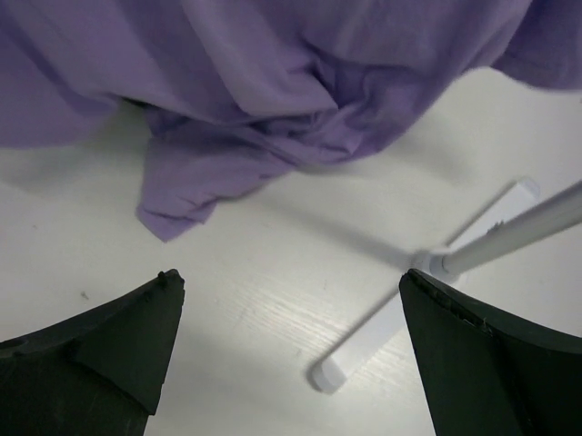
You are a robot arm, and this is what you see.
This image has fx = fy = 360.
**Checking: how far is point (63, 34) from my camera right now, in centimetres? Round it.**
around 24 cm

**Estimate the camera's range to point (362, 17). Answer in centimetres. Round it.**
around 28 cm

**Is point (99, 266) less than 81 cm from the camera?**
yes

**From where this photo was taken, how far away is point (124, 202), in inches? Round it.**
around 16 in

